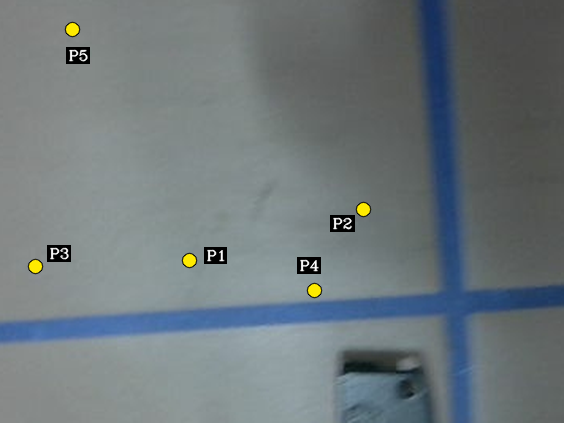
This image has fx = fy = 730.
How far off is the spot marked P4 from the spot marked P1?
Approximately 5.1 centimeters.
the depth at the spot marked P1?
Approximately 29.2 centimeters.
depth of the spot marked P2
Approximately 28.1 centimeters.
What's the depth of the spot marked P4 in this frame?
Approximately 29.4 centimeters.
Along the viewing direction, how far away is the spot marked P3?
Approximately 29.7 centimeters.
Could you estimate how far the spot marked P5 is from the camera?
Approximately 26.5 centimeters.
